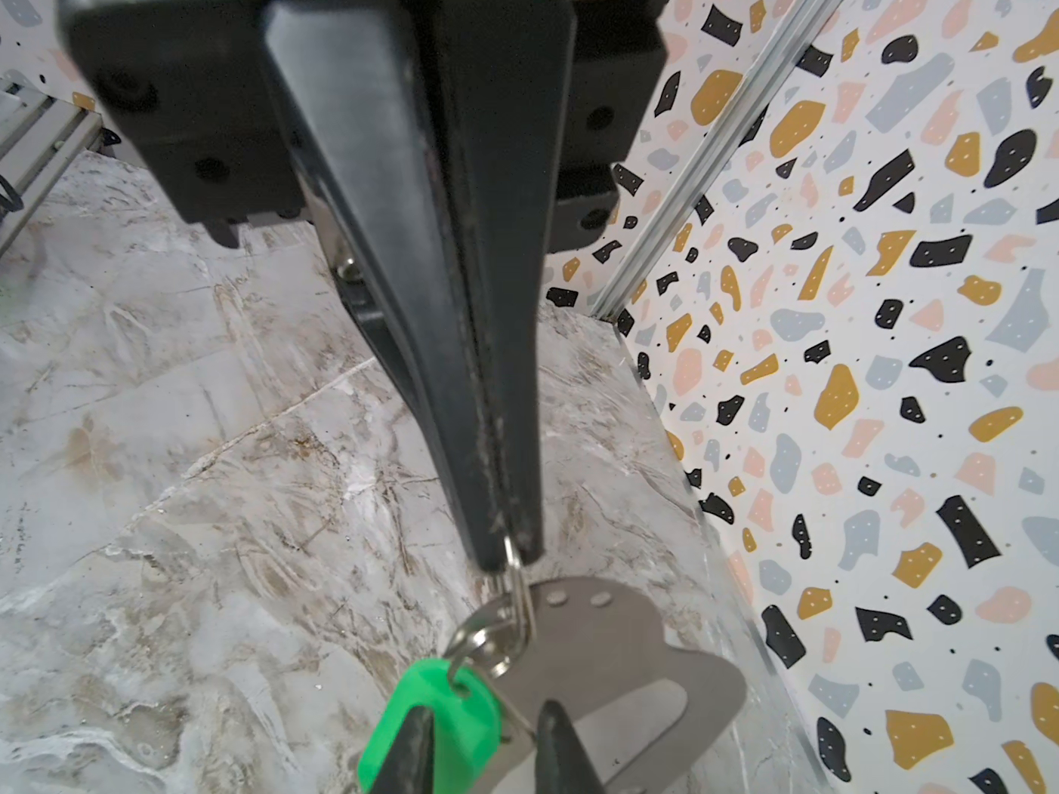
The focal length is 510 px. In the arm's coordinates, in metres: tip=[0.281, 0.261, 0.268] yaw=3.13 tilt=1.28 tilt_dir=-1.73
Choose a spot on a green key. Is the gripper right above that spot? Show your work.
Green key: pixel (461, 720)
Going straight down, the gripper lands at: (479, 729)
Error right in the picture ≈ -0.004 m
Error up in the picture ≈ 0.001 m
Picture right, in the arm's axes = (cos(yaw), sin(yaw)) = (cos(3.13), sin(3.13)) = (-1.000, 0.012)
Picture up, in the arm's axes = (-sin(yaw), cos(yaw)) = (-0.012, -1.000)
Move = error right * picture right + error up * picture up = -0.004 * (-1.000, 0.012) + 0.001 * (-0.012, -1.000) = (0.004, -0.001) m
New position = tip + move = (0.281, 0.261) + (0.004, -0.001) = (0.285, 0.260) m
Distance to move = sqrt(0.004^2 + (-0.001)^2) = 0.004 m
Lined up (within 0.02 m)? 0.004 < 0.02, so yes
